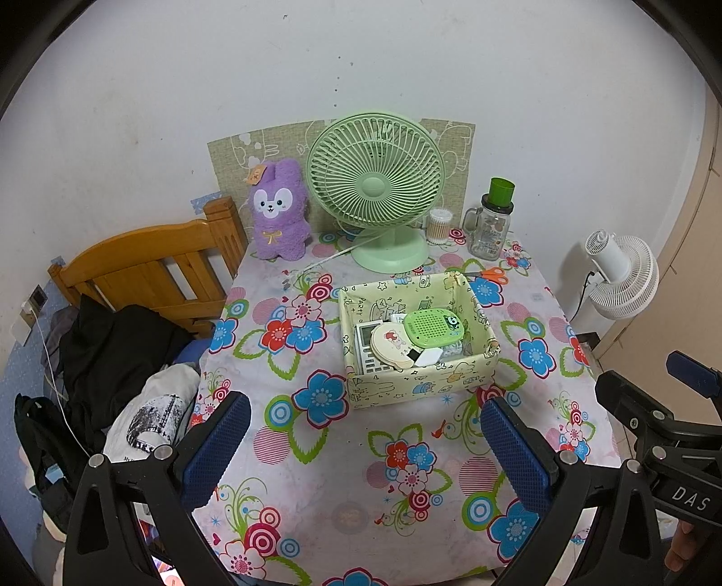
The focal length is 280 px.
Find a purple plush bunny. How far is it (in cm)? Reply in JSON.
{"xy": [282, 231], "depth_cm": 55.8}
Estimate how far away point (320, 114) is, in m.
0.458
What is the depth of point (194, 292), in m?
0.759
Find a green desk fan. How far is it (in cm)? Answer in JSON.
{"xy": [374, 169], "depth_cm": 36.1}
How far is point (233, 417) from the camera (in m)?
0.092
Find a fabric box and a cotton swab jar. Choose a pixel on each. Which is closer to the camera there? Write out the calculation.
Fabric box: pixel (367, 302), depth ≈ 42.5 cm
Cotton swab jar: pixel (440, 216), depth ≈ 58.7 cm
Compare the depths: 42.5 < 58.7
Closer to the camera: fabric box
